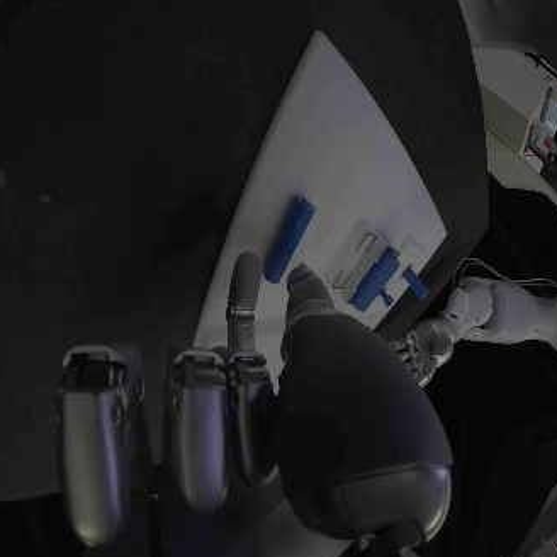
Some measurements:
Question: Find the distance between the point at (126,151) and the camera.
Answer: 8.5 cm

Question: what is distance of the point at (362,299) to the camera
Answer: 23.7 cm

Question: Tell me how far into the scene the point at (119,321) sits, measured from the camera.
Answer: 13.1 cm

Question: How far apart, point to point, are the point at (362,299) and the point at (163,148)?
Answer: 21.3 cm

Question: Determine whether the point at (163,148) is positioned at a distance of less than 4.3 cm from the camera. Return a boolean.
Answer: false

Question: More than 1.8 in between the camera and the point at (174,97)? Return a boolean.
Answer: true

